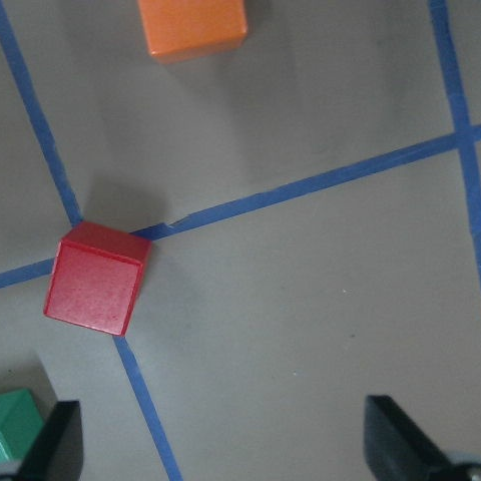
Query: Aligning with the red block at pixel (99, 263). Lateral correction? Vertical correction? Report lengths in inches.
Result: Left 2.4 in, then up 1.5 in
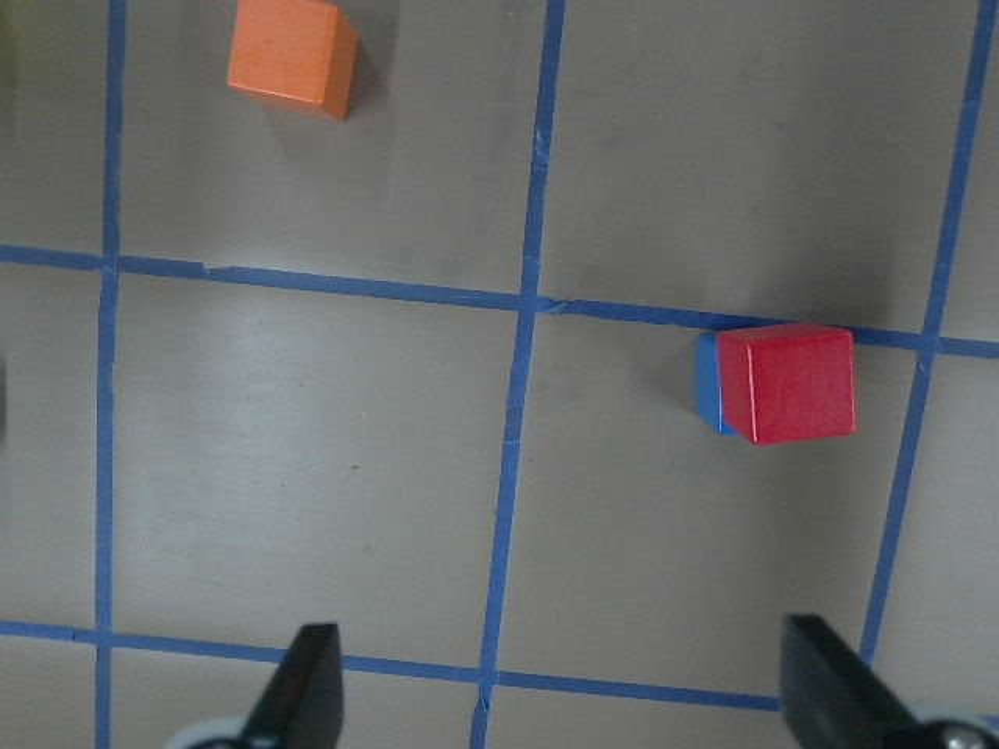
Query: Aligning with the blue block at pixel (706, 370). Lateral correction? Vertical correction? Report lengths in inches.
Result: Right 4.0 in, then up 1.5 in
